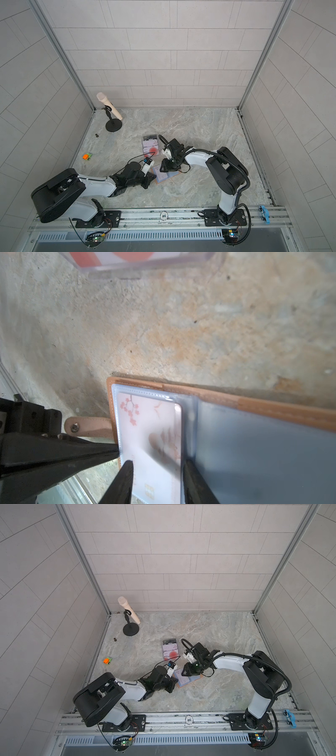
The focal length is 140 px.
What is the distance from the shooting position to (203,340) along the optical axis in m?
0.080

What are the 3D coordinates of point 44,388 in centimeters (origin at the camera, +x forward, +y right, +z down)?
(22.8, -21.6, 1.6)

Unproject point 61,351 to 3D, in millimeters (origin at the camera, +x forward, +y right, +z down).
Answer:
(170, -135, -31)

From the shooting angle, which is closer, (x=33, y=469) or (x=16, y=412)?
(x=33, y=469)

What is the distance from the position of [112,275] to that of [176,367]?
7.8cm

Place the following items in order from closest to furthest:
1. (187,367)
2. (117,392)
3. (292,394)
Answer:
(292,394) → (187,367) → (117,392)

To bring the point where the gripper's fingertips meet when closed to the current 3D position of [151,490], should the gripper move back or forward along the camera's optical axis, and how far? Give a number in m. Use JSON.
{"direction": "forward", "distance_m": 0.023}

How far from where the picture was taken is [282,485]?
71mm

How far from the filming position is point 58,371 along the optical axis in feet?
0.612

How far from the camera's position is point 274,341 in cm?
6.5

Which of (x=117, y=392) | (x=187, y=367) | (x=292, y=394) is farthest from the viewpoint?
(x=117, y=392)

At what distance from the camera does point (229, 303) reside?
0.233ft

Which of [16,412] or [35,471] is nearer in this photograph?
[35,471]

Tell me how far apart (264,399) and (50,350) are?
24.8 cm

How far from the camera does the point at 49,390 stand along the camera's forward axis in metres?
0.218

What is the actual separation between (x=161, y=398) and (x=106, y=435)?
0.284ft

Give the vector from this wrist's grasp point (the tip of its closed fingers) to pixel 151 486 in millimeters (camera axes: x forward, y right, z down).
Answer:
(22, -7, 30)

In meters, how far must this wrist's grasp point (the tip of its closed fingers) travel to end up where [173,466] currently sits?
0.013

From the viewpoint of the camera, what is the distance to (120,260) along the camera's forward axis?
0.083 metres

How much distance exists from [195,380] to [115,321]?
0.252 ft

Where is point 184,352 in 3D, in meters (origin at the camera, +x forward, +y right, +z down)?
(0.087, 0.009, -0.014)

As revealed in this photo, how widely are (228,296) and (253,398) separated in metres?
0.047

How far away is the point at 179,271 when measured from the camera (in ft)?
0.260

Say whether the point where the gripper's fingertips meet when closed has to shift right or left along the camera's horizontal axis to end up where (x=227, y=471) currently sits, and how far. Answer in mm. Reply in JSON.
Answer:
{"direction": "right", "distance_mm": 43}

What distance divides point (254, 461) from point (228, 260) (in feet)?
0.300

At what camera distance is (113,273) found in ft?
0.327

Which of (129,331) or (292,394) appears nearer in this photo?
(292,394)
